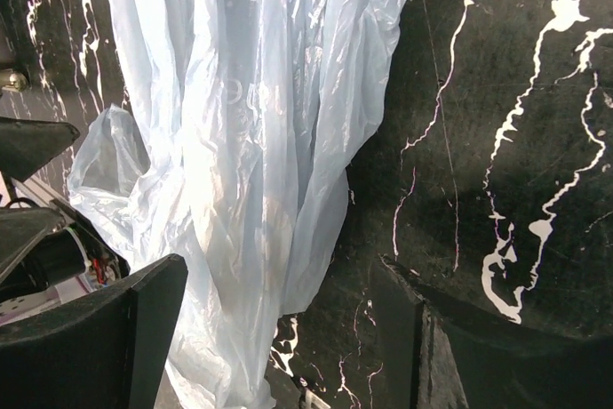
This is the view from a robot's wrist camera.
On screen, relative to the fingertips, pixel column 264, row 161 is higher.
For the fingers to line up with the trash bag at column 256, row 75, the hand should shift 5 mm left.
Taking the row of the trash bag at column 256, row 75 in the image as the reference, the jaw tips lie below it.
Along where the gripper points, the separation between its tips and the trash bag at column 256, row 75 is 42 mm.
